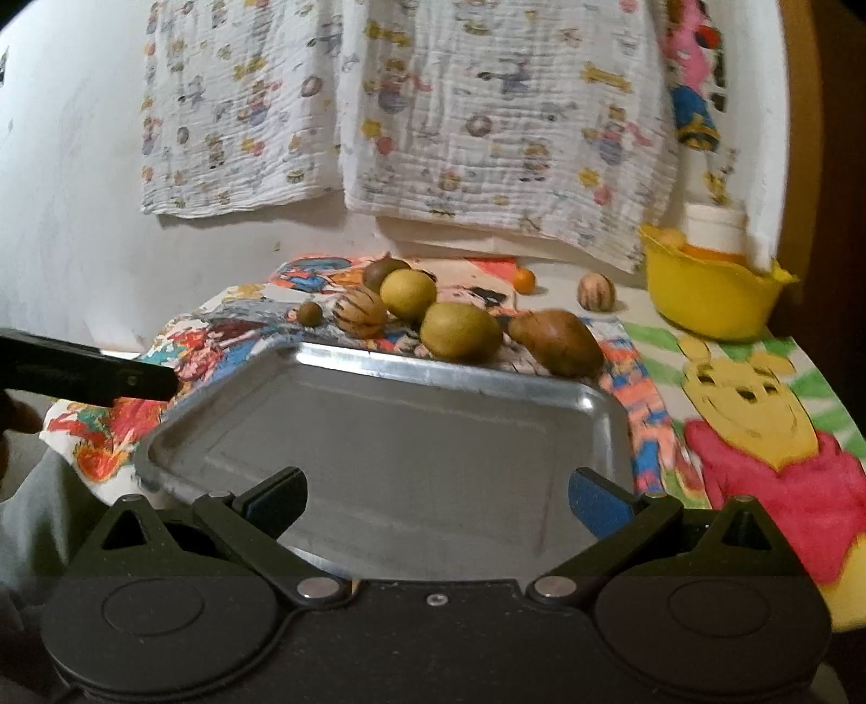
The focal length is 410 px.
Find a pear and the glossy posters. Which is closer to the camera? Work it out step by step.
Pear: at (460, 330), depth ≈ 33.0 cm
Glossy posters: at (758, 411), depth ≈ 28.0 cm
Depths: 28.0 < 33.0
Answer: glossy posters
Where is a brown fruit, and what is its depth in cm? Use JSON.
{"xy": [557, 342], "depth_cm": 32.0}
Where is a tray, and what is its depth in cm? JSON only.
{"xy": [606, 428], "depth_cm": 25.0}
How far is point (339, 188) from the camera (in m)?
0.58
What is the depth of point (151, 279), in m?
0.77
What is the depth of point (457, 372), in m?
0.32
